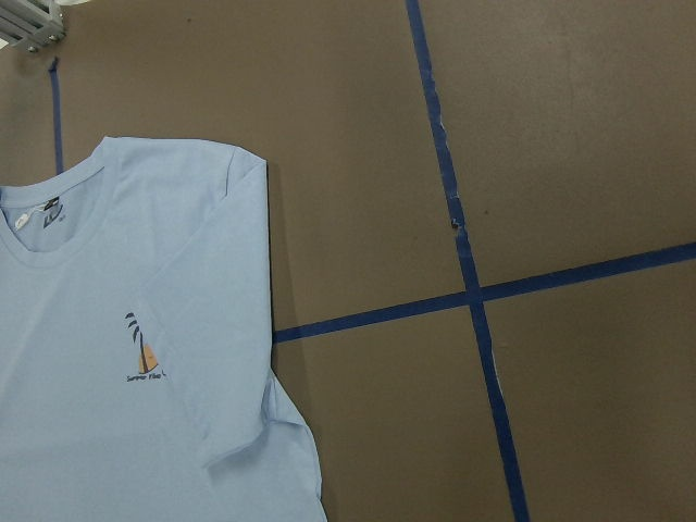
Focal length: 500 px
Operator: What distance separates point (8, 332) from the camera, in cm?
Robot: 53.3cm or so.
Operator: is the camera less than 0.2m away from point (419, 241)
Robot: no
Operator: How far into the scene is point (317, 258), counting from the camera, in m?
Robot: Roughly 0.409m.
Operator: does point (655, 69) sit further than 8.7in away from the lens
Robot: yes
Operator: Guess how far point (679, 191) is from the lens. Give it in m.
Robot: The depth is 0.320m.
